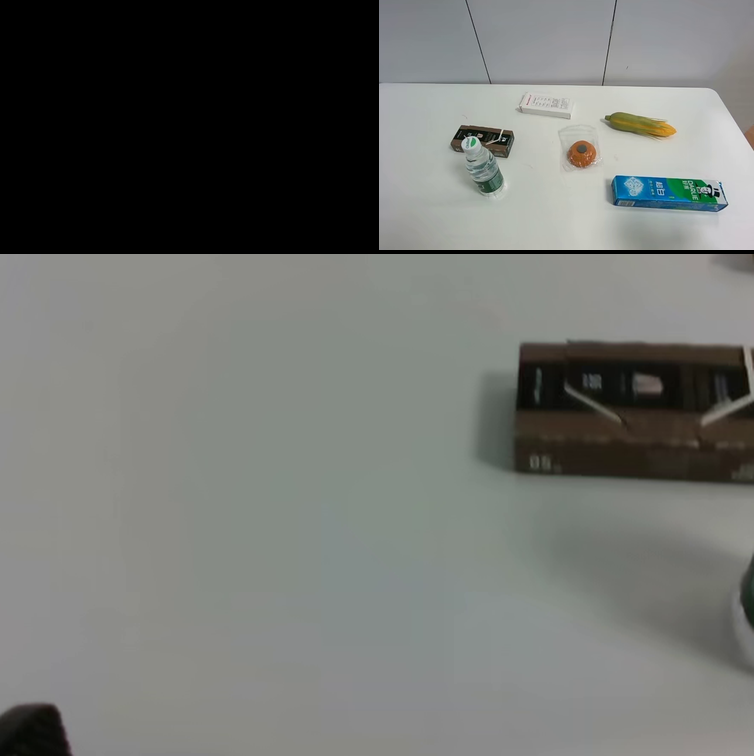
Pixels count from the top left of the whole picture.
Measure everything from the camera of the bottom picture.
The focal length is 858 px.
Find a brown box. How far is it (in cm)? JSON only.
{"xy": [662, 412], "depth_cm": 45.4}
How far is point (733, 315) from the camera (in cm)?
54.2
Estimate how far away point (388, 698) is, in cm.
40.4
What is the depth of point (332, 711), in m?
0.402
